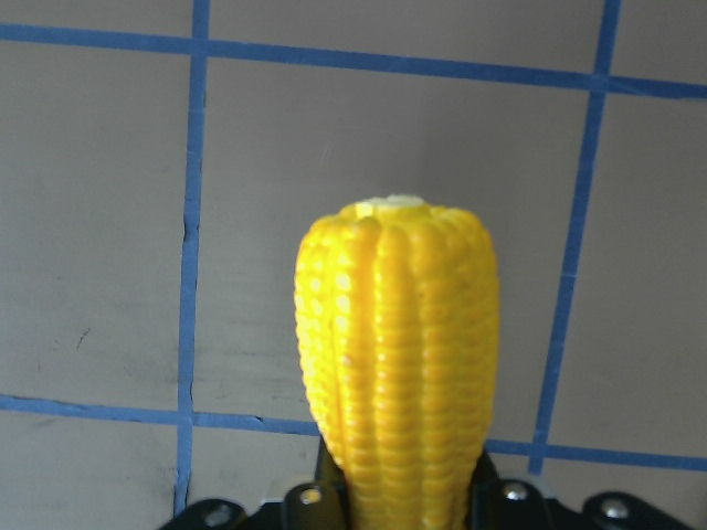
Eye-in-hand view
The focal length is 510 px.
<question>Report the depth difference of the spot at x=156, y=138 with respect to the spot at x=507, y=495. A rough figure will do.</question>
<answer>~0.20 m.</answer>
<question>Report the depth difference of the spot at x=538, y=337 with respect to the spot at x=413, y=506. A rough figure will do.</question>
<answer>~0.21 m.</answer>
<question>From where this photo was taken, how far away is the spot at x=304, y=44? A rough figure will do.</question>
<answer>~0.30 m.</answer>
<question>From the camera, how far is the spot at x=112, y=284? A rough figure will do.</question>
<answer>~0.33 m.</answer>
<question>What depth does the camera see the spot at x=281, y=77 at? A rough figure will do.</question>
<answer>~0.31 m.</answer>
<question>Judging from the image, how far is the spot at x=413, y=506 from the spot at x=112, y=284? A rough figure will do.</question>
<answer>~0.27 m.</answer>
